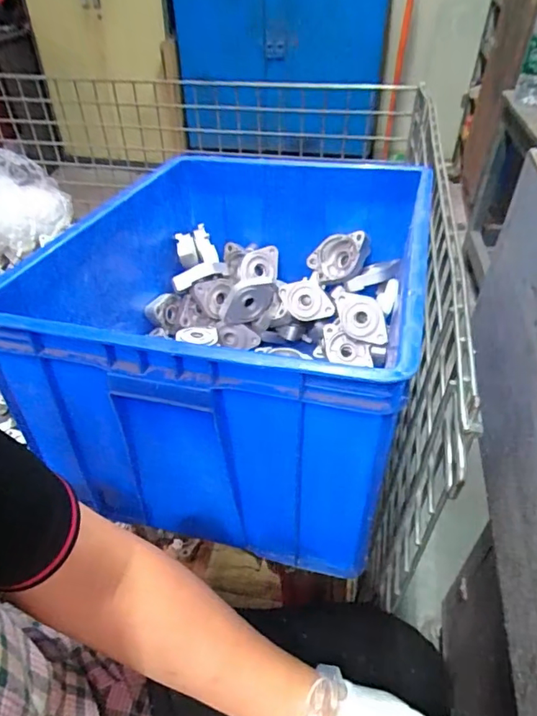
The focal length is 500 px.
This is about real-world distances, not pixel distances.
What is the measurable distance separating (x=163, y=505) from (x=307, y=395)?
0.847 feet

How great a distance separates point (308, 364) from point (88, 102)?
1127mm

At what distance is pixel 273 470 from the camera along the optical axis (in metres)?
0.491

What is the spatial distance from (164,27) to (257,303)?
199.6 centimetres

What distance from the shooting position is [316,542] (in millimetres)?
526

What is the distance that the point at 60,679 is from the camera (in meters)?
0.357

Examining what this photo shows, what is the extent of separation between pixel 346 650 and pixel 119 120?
1221 millimetres

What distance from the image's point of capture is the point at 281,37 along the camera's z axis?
87.95 inches

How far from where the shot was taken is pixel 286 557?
1.788 ft

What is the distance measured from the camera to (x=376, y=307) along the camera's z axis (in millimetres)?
778

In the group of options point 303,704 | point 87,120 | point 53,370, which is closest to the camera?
point 303,704

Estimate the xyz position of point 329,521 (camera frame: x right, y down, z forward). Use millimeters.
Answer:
(64, 171, 507)

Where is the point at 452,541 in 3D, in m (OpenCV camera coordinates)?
(0.463, 0.465, 1.231)

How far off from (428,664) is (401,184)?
0.646 meters

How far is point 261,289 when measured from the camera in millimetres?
811

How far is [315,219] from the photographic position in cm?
86.5

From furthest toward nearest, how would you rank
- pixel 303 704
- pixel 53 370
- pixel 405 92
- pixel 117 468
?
pixel 405 92 → pixel 117 468 → pixel 53 370 → pixel 303 704

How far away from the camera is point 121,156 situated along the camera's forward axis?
1.286 metres

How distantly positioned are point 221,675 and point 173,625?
0.196 ft

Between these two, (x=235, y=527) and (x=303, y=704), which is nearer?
(x=303, y=704)

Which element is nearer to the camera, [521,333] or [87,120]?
[521,333]

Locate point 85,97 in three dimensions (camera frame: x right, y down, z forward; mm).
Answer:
(-431, -609, 1200)

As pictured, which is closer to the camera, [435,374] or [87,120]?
[435,374]
